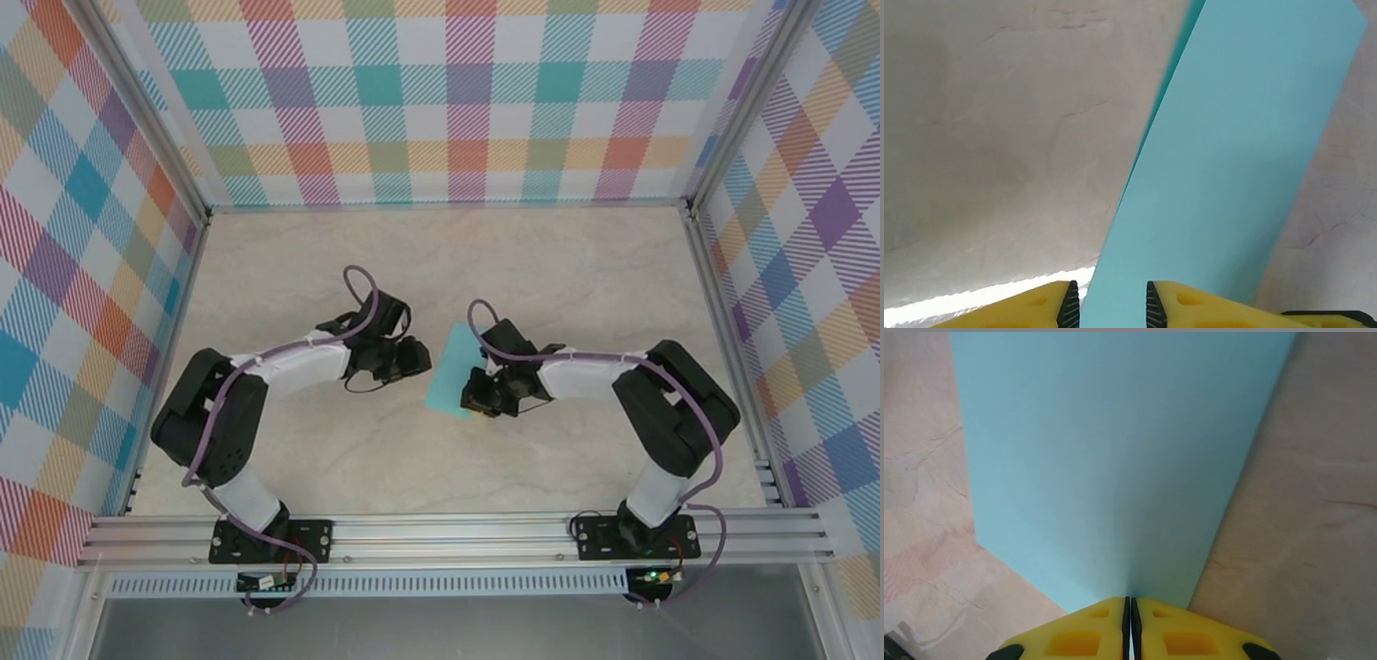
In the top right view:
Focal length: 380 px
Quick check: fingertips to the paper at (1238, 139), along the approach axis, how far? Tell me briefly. 3.2 inches in the pointing direction.
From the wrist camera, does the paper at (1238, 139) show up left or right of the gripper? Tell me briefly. From what I can see, right.
